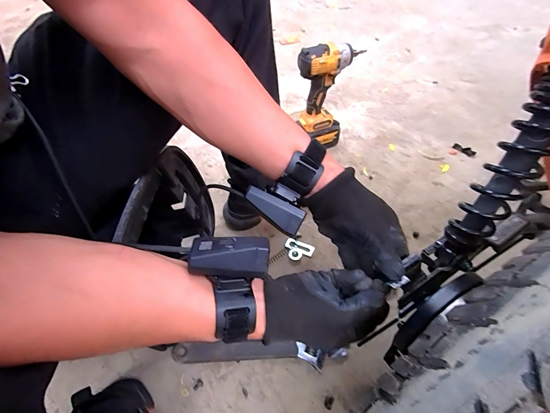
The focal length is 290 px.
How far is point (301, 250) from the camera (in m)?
0.606
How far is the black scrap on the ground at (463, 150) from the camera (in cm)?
78.3
